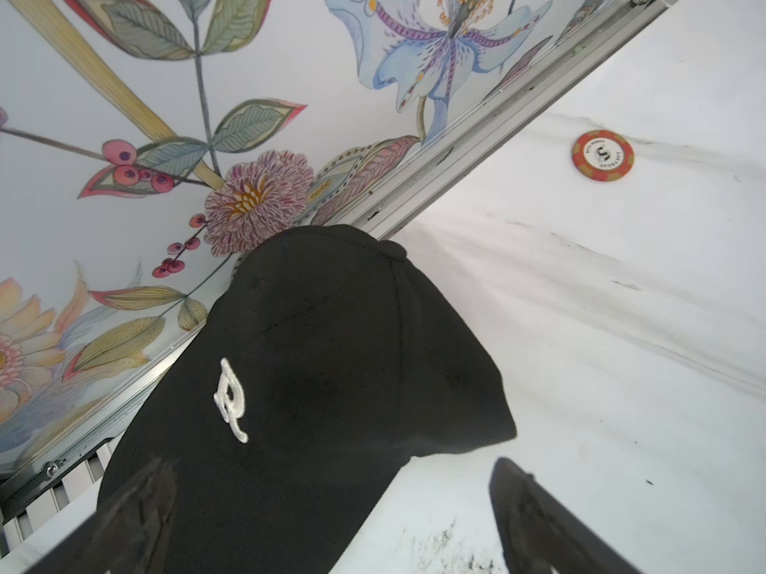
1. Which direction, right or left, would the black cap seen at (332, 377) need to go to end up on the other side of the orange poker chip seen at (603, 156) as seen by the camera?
right
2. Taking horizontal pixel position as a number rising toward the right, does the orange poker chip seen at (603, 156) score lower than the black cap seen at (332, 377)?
no
